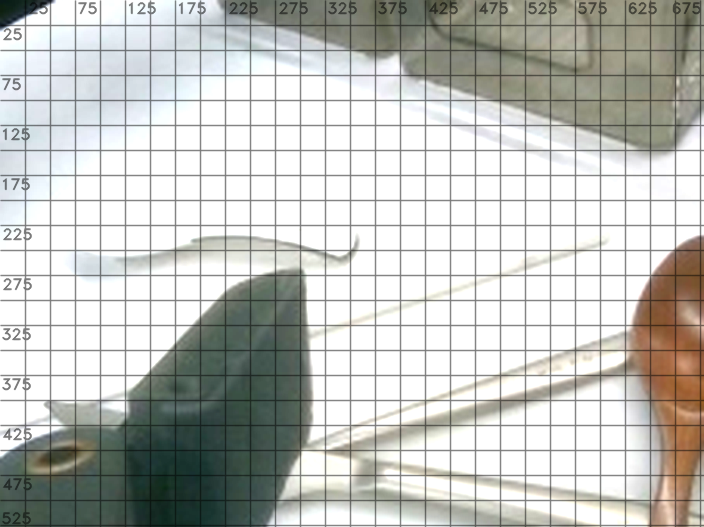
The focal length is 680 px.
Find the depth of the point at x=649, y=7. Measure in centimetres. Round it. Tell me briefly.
About 22 cm.
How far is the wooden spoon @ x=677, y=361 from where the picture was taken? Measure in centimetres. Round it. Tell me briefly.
Roughly 19 cm from the viewpoint.
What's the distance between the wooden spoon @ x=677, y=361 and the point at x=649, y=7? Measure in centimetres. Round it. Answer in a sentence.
It's about 12 cm.
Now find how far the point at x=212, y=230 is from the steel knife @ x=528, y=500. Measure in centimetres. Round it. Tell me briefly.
Roughly 18 cm.
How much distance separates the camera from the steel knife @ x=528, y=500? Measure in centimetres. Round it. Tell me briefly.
Roughly 18 cm from the viewpoint.
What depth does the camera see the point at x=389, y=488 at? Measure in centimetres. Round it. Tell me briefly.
Close to 20 cm.
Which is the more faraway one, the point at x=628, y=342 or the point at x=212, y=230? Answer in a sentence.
The point at x=212, y=230 is the farther one.
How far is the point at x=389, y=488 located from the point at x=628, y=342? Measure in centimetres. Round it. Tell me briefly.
Looks like 9 cm.
